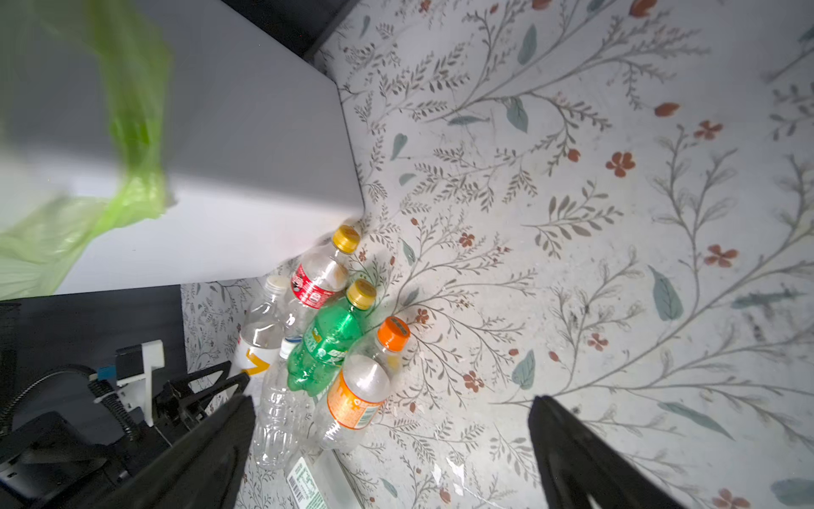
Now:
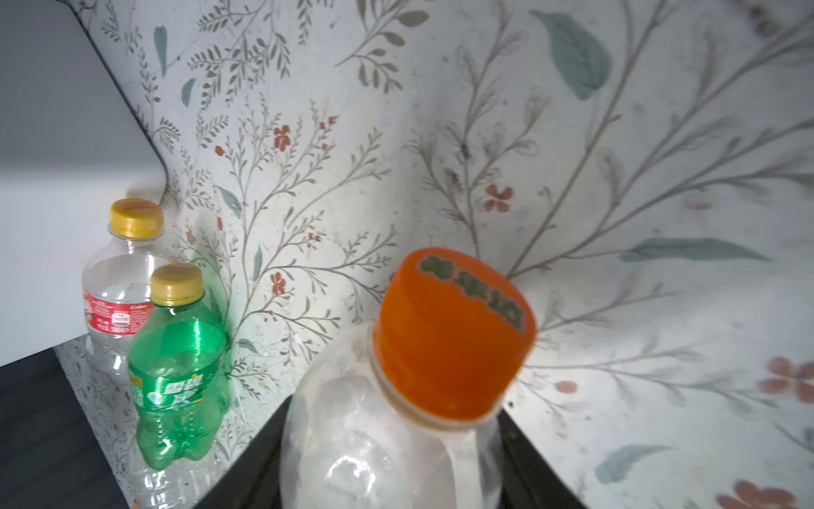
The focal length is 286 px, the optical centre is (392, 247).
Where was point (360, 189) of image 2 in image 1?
[510, 294]
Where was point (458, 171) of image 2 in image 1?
[579, 316]
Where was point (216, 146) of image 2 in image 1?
[413, 218]
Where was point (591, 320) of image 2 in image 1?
[630, 429]
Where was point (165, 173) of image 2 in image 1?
[363, 212]
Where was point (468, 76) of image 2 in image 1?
[602, 275]
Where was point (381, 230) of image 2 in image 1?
[515, 322]
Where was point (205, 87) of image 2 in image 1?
[421, 183]
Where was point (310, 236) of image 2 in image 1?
[462, 301]
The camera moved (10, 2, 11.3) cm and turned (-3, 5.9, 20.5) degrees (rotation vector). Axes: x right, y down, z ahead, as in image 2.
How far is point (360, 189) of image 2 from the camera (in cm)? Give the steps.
Match in image 1: (510, 294)
Lens distortion: small
Without the rotation = (510, 294) rotated by (3, -5.9, -20.5) degrees = (483, 240)
Parallax in x = 483 − 360 = 123 px
Pixels from centre = 483 − 392 = 91 px
Depth = (focal length × move right − pixels from centre × move ahead) / parallax = (286 × 10 − 91 × 11.3) / 123 = (2860 − 1028.3) / 123 = 1831.7 / 123 = 14.9 cm
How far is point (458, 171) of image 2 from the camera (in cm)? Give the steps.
Match in image 1: (579, 316)
Lens distortion: small
Without the rotation = (579, 316) rotated by (3, -5.9, -20.5) degrees = (548, 237)
Parallax in x = 548 − 458 = 90 px
Pixels from centre = 548 − 392 = 156 px
Depth = (focal length × move right − pixels from centre × move ahead) / parallax = (286 × 10 − 156 × 11.3) / 90 = (2860 − 1762.8) / 90 = 1097.2 / 90 = 12.2 cm
